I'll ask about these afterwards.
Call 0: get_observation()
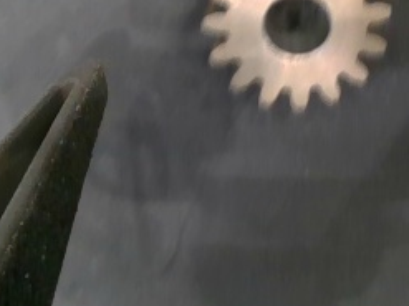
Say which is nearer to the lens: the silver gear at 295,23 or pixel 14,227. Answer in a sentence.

Out of the silver gear at 295,23 and pixel 14,227, closest to the camera is pixel 14,227.

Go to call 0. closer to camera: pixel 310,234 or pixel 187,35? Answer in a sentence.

Weighing pixel 310,234 against pixel 187,35 for camera distance, the nearer is pixel 187,35.

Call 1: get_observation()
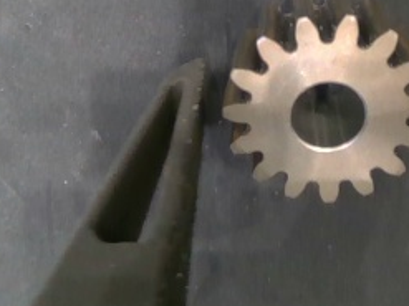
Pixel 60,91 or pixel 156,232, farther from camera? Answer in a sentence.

Between pixel 60,91 and pixel 156,232, the greater distance from the camera belongs to pixel 60,91.

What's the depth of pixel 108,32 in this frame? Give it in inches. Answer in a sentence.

In this image, the depth of pixel 108,32 is roughly 5.1 inches.

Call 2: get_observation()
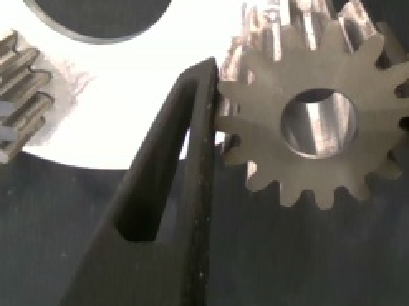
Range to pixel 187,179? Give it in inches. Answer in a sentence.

As far as I can tell, pixel 187,179 is 3.4 inches from the camera.

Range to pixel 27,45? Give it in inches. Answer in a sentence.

From where the picture was taken, pixel 27,45 is about 6.7 inches away.

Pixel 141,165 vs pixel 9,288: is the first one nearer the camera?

yes

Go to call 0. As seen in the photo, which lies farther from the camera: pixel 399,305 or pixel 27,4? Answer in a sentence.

Measured from the camera, the farther of pixel 399,305 and pixel 27,4 is pixel 399,305.

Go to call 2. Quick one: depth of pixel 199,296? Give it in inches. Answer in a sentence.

The camera sees pixel 199,296 at a depth of 3.4 inches.

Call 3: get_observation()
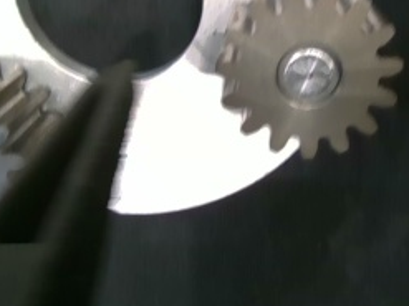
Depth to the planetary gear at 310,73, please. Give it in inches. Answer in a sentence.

The depth of the planetary gear at 310,73 is 4.9 inches.

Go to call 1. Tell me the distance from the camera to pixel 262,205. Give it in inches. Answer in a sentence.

The range from the camera to pixel 262,205 is 5.9 inches.

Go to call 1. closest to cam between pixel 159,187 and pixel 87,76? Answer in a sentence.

In the comparison between pixel 159,187 and pixel 87,76, the closer to the camera is pixel 159,187.

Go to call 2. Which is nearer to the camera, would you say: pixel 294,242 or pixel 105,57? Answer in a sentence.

Of pixel 105,57 and pixel 294,242, the one nearer the lens is pixel 105,57.

